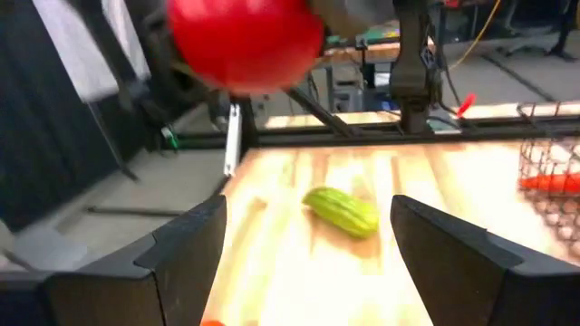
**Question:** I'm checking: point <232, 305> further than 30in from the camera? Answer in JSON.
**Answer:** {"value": false}

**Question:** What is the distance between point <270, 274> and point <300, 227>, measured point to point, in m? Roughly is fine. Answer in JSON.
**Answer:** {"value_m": 0.09}

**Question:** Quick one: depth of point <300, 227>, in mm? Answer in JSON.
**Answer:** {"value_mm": 437}

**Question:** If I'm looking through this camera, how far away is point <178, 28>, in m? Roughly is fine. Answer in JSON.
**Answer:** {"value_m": 0.12}

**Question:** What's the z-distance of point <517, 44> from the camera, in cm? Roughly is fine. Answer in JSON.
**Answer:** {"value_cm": 377}

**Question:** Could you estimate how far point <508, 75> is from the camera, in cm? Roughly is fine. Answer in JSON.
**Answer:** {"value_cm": 306}

